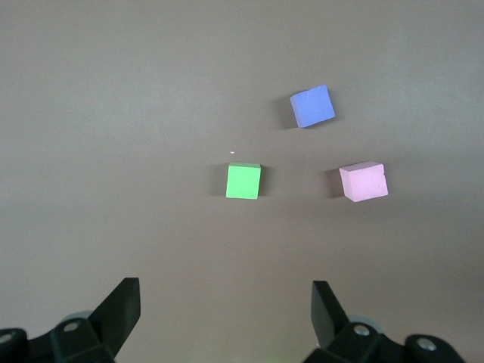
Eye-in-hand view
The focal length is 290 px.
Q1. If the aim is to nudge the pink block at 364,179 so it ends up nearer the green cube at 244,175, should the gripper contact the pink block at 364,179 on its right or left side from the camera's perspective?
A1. right

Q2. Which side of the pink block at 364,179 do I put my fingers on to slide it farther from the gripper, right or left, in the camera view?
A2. left

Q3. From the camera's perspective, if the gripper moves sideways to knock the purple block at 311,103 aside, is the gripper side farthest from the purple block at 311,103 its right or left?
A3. left

